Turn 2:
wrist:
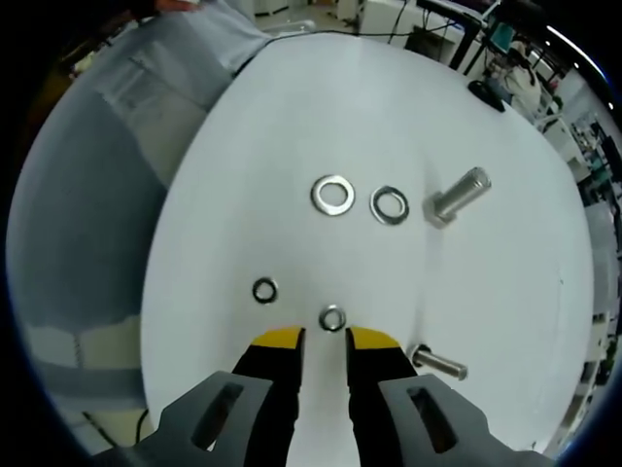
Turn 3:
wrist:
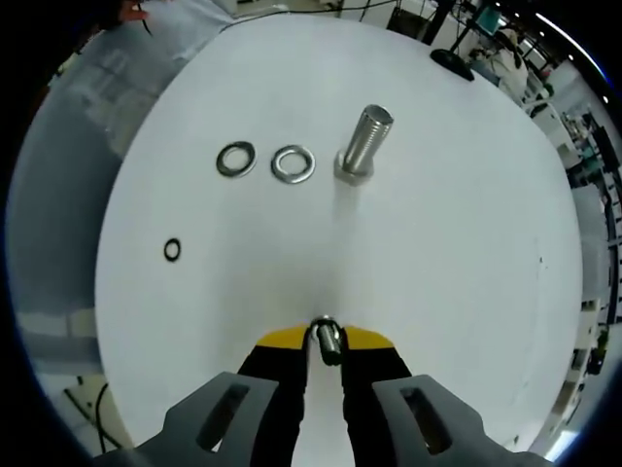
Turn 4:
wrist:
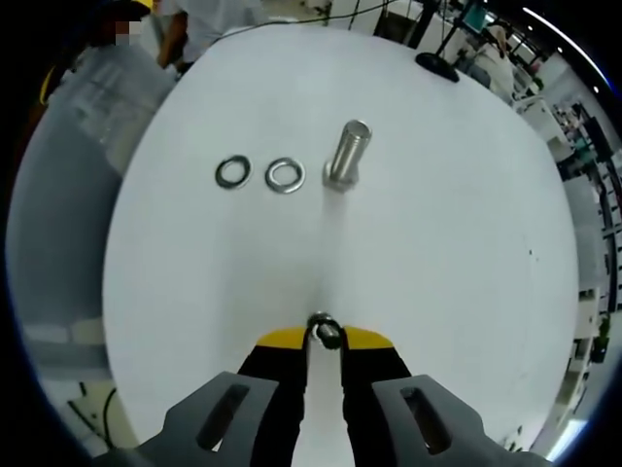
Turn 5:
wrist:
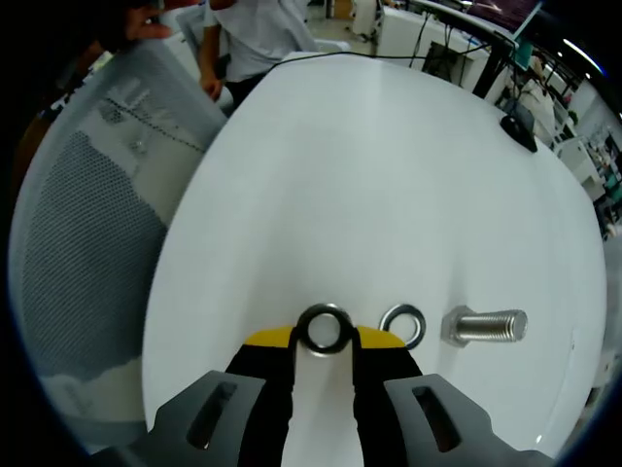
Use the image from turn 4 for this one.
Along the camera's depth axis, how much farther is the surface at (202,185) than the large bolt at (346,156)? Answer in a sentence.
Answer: The surface at (202,185) is farther by 2.8 centimetres.
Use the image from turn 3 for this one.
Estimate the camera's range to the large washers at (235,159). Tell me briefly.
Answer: 15.5 centimetres.
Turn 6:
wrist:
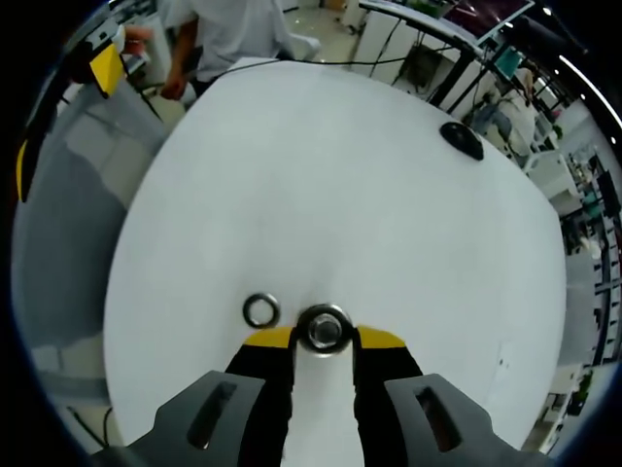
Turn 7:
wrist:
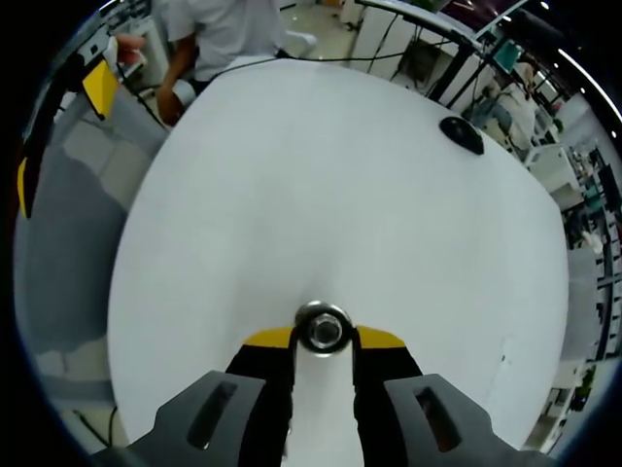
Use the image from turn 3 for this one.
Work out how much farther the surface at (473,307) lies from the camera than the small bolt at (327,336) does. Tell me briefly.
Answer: Something like 2.7 centimetres.
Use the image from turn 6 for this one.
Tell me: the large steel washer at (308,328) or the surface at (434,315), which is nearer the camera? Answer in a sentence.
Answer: The large steel washer at (308,328) is closer.
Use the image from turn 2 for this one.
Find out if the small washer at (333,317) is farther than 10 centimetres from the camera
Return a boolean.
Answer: true
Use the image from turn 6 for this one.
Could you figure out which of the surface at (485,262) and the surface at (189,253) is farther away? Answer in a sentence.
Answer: That would be the surface at (485,262).
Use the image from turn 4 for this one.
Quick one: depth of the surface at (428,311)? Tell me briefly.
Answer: Approximately 16.2 centimetres.
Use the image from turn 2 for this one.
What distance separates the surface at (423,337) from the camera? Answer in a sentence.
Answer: I'd say 13.7 centimetres.
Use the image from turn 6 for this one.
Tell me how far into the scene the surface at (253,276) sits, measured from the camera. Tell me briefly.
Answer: 18.6 centimetres from the camera.
